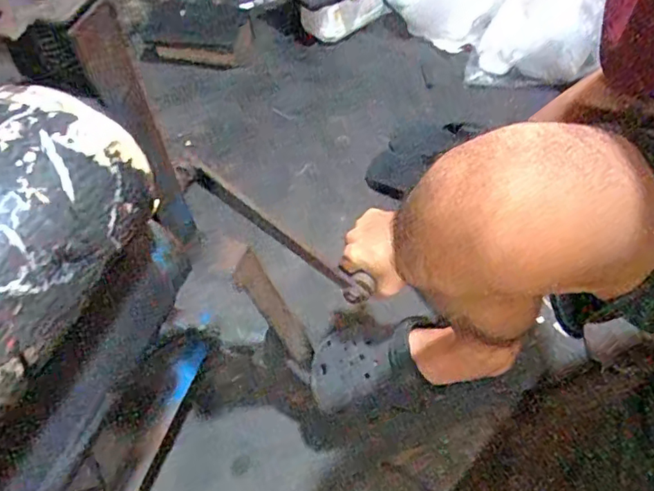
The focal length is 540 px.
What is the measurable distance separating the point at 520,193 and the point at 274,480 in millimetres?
542

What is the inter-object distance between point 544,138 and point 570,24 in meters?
0.920

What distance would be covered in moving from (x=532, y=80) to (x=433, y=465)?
787mm

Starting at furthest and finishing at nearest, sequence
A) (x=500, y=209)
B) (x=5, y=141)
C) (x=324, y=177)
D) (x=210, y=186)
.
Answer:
(x=324, y=177)
(x=210, y=186)
(x=5, y=141)
(x=500, y=209)

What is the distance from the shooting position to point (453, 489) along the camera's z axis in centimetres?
66.8

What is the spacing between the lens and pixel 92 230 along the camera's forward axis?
13.40 inches

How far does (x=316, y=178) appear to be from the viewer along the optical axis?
1.028 meters

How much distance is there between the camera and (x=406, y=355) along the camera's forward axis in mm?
675

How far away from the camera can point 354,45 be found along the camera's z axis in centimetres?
122.2

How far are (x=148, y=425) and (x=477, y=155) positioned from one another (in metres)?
0.500

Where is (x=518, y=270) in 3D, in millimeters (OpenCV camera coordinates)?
(107, 14, 305)

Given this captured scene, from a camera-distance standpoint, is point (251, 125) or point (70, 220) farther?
point (251, 125)

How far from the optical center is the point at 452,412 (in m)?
0.706

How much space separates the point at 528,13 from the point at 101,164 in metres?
1.016

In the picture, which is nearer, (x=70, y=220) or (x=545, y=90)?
(x=70, y=220)

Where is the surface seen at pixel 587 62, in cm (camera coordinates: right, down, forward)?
(51.1, -35.8, 106.1)

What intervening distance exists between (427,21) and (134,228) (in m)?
1.068

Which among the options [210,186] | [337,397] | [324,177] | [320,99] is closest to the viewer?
[210,186]

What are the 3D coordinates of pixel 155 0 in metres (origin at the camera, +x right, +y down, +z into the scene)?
(-0.427, -0.611, 1.353)

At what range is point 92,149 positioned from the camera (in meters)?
0.348

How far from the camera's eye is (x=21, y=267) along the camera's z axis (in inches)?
12.03

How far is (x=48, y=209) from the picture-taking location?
32.2cm
